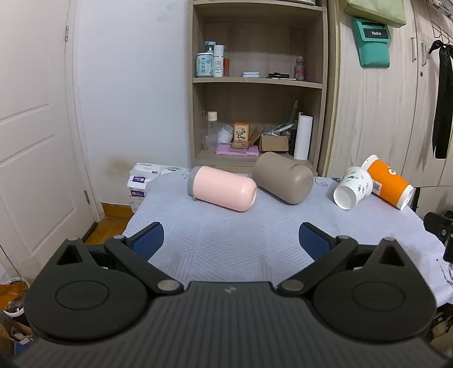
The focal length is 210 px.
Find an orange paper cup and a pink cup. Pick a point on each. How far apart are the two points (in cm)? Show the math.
Orange paper cup: at (390, 187), depth ~ 36.0 cm
Pink cup: at (227, 189), depth ~ 35.0 cm
Gap in the image plane ~ 35.6 cm
Depth gap = 36.0 - 35.0 = 1.0 cm
Total distance = sqrt(gap in the image plane**2 + depth gap**2) = sqrt(35.6**2 + 1.0**2) = 35.6 cm
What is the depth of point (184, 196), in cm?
40.5
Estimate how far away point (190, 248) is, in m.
0.276
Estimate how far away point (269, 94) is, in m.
0.925
